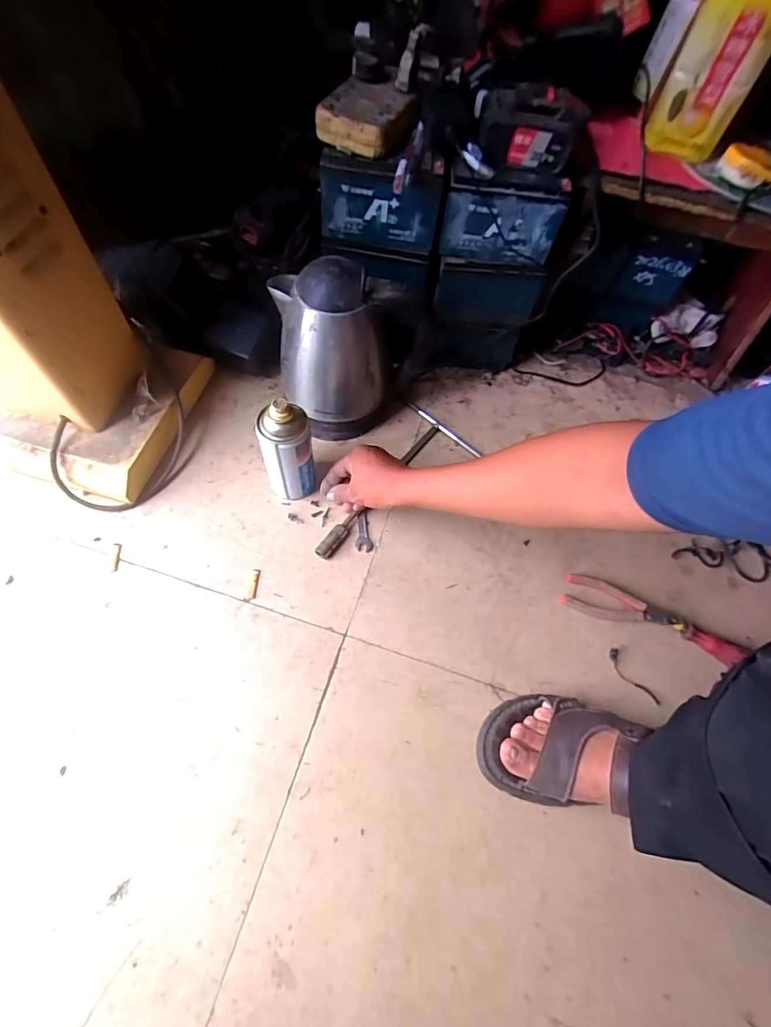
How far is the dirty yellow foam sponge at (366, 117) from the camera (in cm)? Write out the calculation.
Endpoints: (315, 116), (415, 116)
True span ≈ 11.9 cm
Apparent span = 415 − 315 = 100 px
Focal length ≈ 470 px
Depth = focal length × true span ÷ apparent span = 470 × 11.9 ÷ 100 = 55.9 cm
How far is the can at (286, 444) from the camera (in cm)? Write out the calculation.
Endpoints: (275, 398), (302, 500)
True span ≈ 13.7 cm
Apparent span = √((302 − 275)² + (500 − 398)²) = 106 px
Depth = focal length × true span ÷ apparent span = 470 × 13.7 ÷ 106 = 60.7 cm
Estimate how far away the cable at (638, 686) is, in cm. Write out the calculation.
Endpoints: (611, 647), (658, 707)
True span ≈ 9.8 cm
Apparent span = √((658 − 611)² + (707 − 647)²) = 76 px
Depth = focal length × true span ÷ apparent span = 470 × 9.8 ÷ 76 = 60.6 cm
